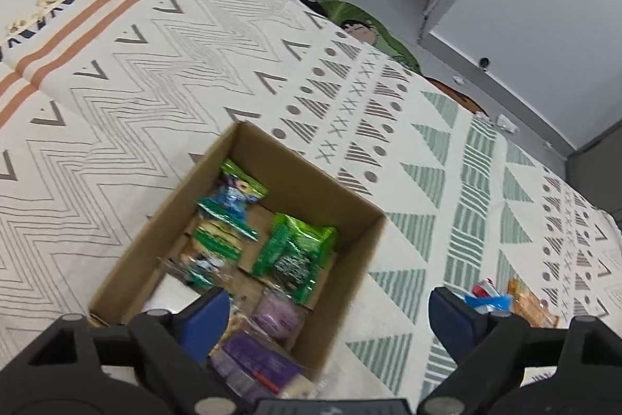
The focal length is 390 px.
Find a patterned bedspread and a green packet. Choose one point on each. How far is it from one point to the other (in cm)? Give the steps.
Patterned bedspread: pixel (52, 149), depth ≈ 32.4 cm
Green packet: pixel (297, 248), depth ≈ 34.5 cm
Offset in the image plane ≈ 27.1 cm
Depth offset = 34.5 - 32.4 = 2.1 cm
Straight-line distance = √(offset in the image plane² + depth offset²) = √(27.1² + 2.1²) = 27.2 cm
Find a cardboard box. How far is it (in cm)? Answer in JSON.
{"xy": [303, 192], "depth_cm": 34.6}
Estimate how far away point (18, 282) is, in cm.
25.4
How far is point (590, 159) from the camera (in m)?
1.49
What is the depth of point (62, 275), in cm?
27.6
